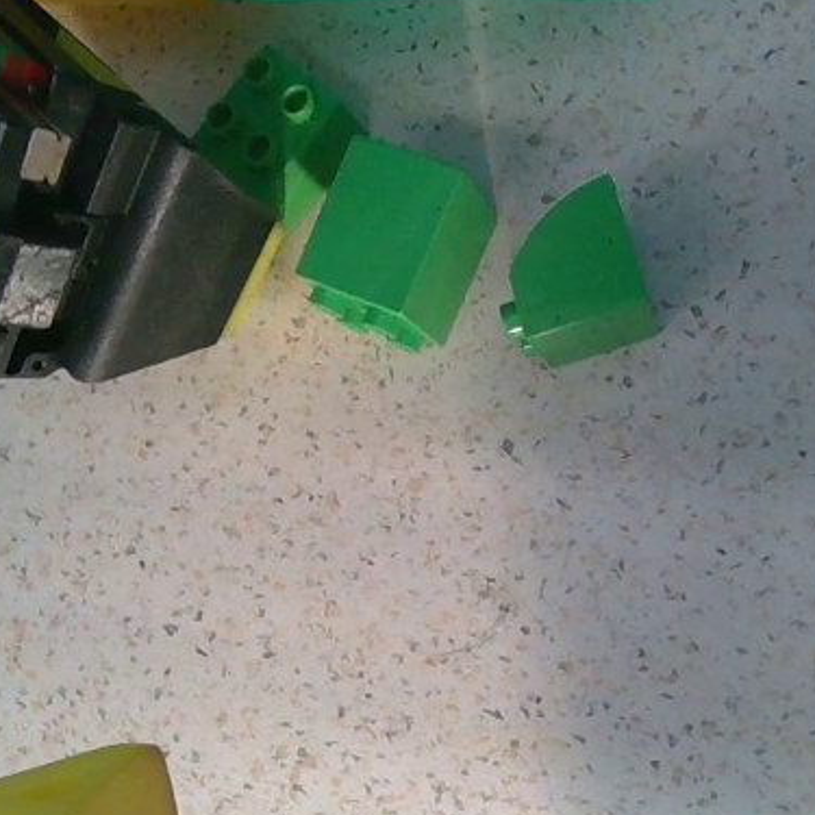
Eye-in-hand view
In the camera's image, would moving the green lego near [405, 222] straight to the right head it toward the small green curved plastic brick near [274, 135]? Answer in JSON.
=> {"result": "no"}
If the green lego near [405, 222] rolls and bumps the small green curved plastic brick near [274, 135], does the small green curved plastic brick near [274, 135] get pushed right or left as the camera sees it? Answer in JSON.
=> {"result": "left"}
